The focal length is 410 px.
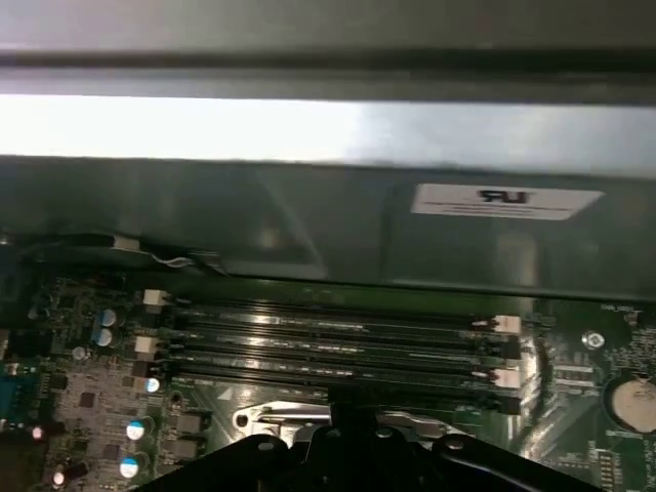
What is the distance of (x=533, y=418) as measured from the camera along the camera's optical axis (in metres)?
0.168

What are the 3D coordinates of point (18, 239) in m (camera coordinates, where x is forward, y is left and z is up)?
(0.151, 0.116, 0.004)

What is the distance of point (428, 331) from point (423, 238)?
0.282 ft

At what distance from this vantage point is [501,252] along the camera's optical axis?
0.362 feet

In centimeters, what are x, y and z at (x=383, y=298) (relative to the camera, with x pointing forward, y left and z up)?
(18.4, -2.5, -2.2)

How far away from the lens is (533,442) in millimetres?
166

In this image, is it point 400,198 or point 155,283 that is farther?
point 155,283

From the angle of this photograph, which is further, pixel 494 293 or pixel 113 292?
pixel 113 292

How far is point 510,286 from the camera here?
0.162m

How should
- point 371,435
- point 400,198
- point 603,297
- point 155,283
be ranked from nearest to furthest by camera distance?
1. point 400,198
2. point 371,435
3. point 603,297
4. point 155,283

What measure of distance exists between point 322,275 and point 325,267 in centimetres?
1.8

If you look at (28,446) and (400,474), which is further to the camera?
(28,446)

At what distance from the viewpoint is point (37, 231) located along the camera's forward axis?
0.465 ft

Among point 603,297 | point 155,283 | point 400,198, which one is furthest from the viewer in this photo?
point 155,283

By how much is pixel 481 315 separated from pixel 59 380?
198 mm

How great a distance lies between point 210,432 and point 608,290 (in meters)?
0.175

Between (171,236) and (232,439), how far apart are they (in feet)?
0.328

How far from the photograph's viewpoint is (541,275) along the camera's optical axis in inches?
5.34

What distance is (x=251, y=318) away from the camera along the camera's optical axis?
0.188 m

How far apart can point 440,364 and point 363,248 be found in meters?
0.084

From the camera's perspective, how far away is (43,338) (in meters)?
0.192

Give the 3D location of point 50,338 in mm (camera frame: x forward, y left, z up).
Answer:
(196, 135, -43)

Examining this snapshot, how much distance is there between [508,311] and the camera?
17.8cm
